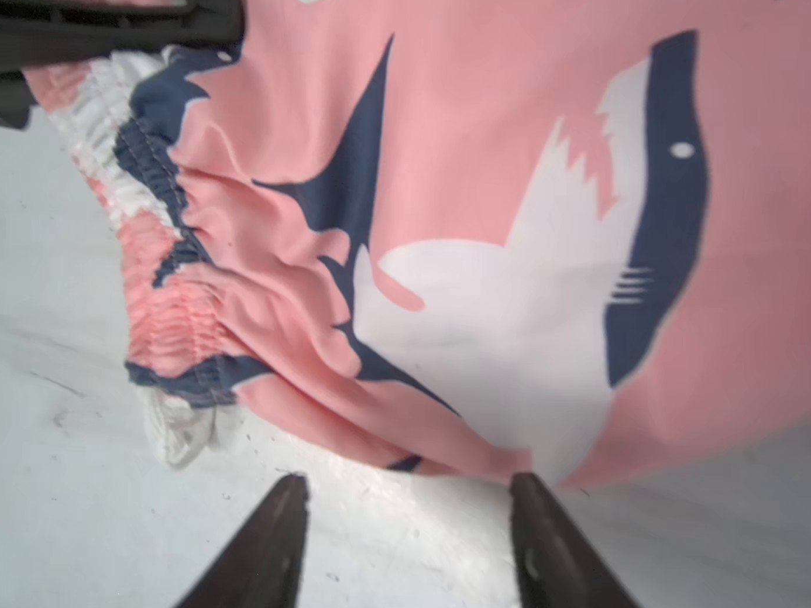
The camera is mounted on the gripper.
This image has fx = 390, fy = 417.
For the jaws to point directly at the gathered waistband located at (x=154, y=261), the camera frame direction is up.
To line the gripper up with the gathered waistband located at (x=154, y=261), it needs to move 8.9 cm to the left.
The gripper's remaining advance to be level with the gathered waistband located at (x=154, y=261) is 5.7 cm.
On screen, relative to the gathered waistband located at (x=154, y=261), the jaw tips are lower.
